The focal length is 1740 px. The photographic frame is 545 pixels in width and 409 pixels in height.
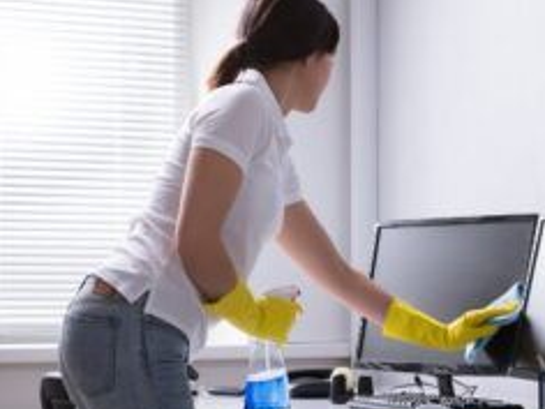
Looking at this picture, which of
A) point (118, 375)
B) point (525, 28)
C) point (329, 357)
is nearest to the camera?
point (118, 375)

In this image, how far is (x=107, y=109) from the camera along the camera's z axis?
499cm

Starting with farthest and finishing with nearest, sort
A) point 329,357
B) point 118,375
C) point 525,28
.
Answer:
point 329,357 > point 525,28 > point 118,375

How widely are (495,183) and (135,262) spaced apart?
4.95 ft

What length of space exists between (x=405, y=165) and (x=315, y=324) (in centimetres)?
54

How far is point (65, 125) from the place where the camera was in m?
4.95

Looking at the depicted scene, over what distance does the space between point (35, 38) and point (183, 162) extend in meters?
1.94

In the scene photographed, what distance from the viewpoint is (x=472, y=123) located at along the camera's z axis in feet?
14.5

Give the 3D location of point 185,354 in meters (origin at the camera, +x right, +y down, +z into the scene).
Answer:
(-0.15, 0.26, 3.05)

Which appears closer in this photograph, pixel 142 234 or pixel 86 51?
pixel 142 234

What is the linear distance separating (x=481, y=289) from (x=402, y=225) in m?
0.37

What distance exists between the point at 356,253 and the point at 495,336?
142 cm

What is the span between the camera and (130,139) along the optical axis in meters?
5.01

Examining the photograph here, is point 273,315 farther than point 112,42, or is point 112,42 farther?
point 112,42

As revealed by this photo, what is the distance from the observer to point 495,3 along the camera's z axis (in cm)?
434

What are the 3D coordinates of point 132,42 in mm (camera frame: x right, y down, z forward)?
(-395, -459, 5029)

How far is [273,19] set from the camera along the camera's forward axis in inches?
126

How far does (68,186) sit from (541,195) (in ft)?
4.85

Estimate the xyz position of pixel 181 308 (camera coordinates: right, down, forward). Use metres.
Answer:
(-0.16, 0.18, 3.03)

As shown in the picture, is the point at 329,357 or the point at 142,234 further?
the point at 329,357

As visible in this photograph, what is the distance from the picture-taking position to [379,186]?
16.1 ft

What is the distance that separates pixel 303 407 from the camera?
3676 mm

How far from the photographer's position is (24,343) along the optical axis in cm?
484
